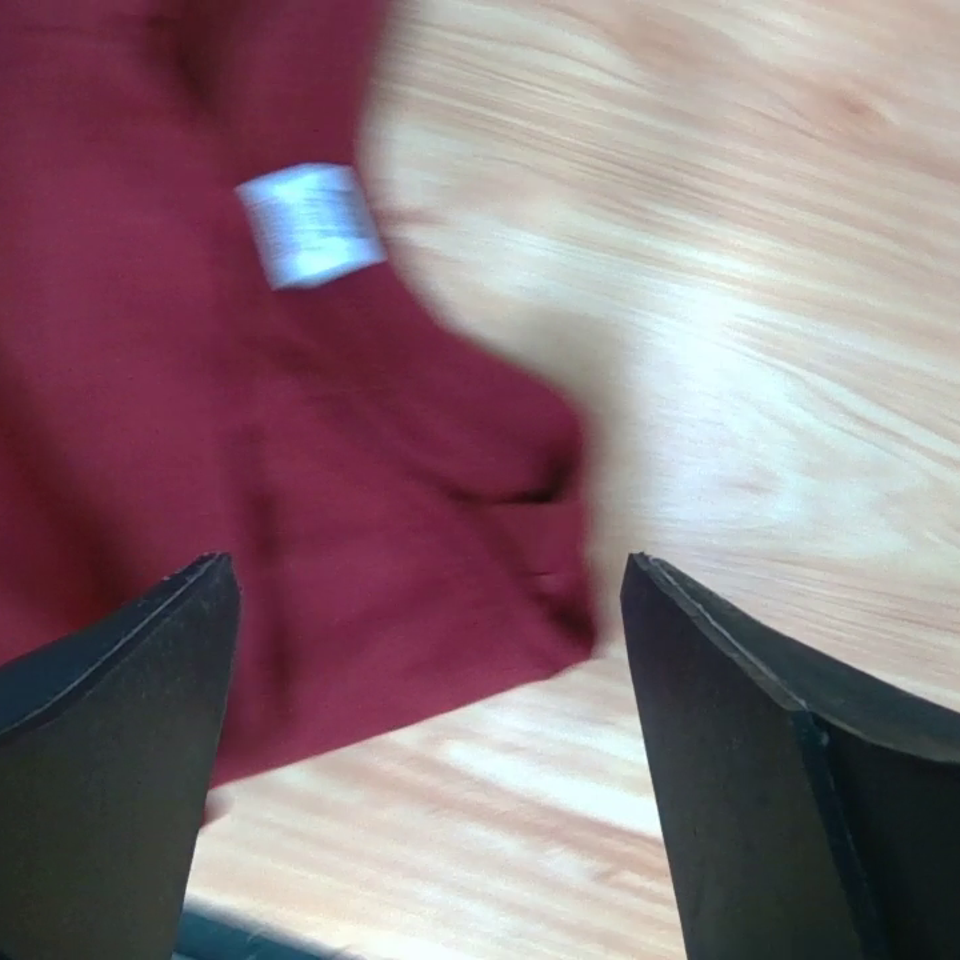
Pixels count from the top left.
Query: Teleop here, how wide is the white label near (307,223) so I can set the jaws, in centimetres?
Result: Approx. 2.9cm
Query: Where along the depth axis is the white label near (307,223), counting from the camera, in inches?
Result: Approx. 8.2in
